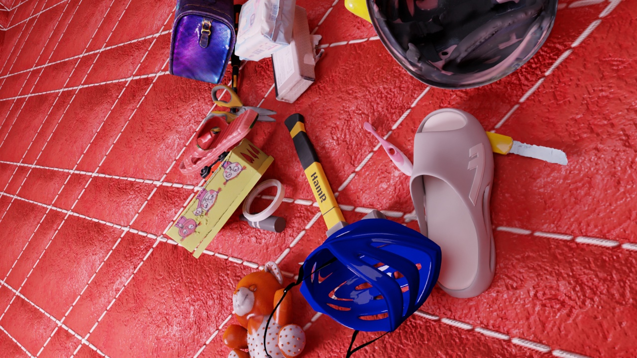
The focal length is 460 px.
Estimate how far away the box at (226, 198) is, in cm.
88.6
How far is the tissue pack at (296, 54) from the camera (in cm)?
91.0
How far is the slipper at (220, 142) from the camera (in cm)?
95.1
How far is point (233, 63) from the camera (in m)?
1.031
